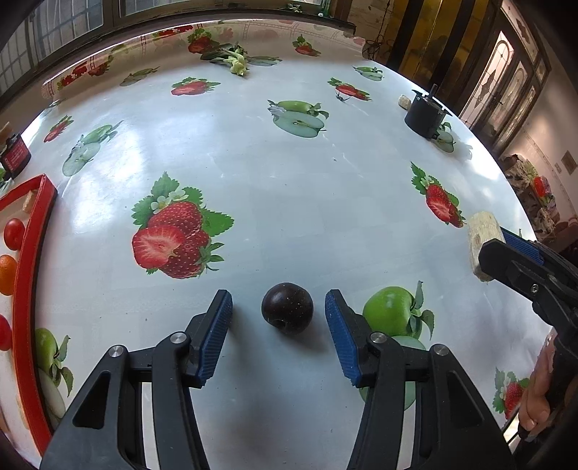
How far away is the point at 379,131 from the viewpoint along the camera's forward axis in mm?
252

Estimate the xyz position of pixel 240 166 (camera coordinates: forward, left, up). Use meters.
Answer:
(0.183, 0.032, 0.061)

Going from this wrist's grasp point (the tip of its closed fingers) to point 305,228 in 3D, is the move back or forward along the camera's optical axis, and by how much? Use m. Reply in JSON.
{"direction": "forward", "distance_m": 0.029}

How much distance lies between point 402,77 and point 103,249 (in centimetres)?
62.7

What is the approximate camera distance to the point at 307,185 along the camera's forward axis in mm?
180

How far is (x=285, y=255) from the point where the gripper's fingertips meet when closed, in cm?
2.9

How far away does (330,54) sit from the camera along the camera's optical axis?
0.45 meters

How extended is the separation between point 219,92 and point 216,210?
0.21 metres

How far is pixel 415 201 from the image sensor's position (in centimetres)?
19.3

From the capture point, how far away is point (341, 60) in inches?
17.34

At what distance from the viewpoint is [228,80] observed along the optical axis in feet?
0.93

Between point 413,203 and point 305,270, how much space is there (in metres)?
0.14

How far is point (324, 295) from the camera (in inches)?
5.34

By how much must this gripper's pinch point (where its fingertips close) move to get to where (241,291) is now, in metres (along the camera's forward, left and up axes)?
(0.001, 0.021, 0.002)

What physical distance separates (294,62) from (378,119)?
25.4cm

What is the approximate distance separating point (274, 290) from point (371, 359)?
0.06 meters

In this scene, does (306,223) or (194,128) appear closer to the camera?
(306,223)

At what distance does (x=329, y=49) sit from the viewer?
448mm

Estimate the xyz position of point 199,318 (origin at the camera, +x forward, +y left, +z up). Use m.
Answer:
(0.094, 0.036, -0.037)

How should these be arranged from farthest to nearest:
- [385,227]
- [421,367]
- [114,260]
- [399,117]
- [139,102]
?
[399,117] → [139,102] → [385,227] → [114,260] → [421,367]

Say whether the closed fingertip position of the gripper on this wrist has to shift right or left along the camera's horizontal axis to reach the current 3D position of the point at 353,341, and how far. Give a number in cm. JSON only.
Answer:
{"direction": "right", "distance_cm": 3.0}

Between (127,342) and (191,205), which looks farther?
(191,205)

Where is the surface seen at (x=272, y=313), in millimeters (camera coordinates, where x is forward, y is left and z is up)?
(108, 2, -38)

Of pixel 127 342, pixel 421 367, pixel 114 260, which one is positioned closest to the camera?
pixel 421 367

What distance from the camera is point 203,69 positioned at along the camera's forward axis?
0.31m

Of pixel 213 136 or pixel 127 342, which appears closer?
pixel 127 342

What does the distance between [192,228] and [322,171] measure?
122 millimetres
